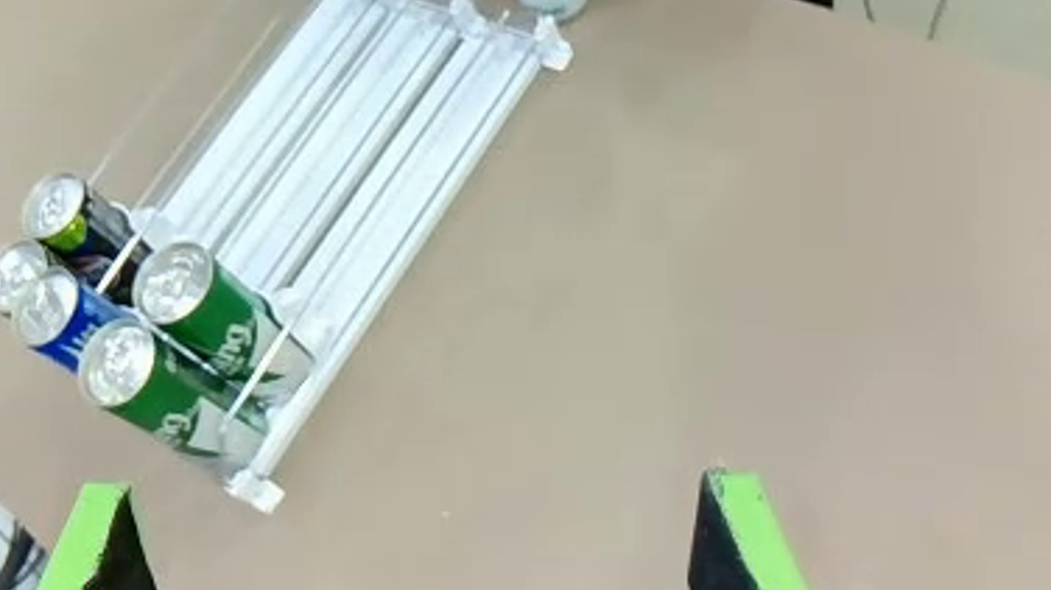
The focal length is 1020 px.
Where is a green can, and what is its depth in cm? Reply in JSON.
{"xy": [183, 295], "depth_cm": 54.3}
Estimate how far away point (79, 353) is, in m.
0.58
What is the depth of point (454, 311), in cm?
64.2
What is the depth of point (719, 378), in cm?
56.0
